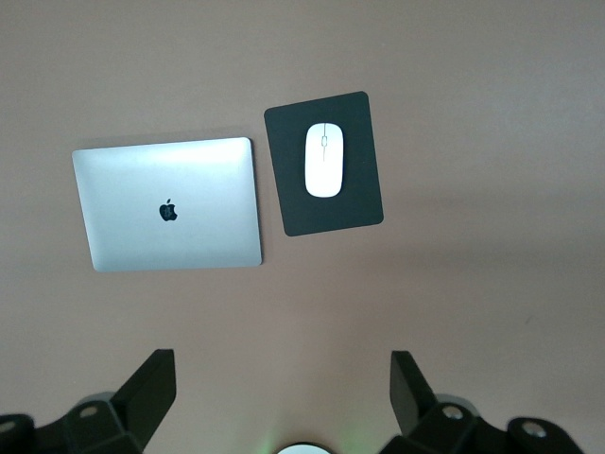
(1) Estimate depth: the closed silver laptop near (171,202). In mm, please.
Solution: approx. 606mm
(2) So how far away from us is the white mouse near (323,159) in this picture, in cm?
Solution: approx. 56.5cm
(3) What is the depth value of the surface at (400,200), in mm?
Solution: approx. 588mm
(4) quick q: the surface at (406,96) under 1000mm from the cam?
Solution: yes
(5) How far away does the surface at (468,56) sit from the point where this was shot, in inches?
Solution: approx. 21.2in
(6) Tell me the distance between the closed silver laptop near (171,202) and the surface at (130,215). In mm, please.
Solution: approx. 76mm
